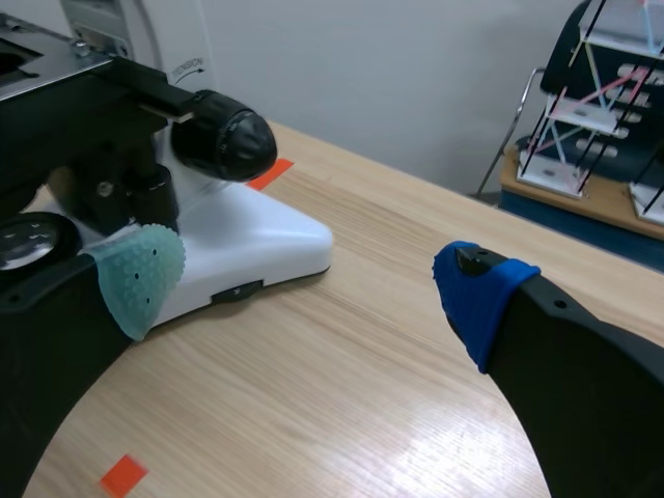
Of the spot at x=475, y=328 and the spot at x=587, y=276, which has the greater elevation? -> spot at x=475, y=328
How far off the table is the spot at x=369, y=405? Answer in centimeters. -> 0.0
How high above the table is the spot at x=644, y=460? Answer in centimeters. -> 21.4
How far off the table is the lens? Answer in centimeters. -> 27.5
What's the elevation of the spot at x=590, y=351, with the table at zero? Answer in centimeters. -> 21.7
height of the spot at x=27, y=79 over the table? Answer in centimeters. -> 19.0
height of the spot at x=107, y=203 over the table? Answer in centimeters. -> 10.9
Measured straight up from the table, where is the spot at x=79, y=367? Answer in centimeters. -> 18.7
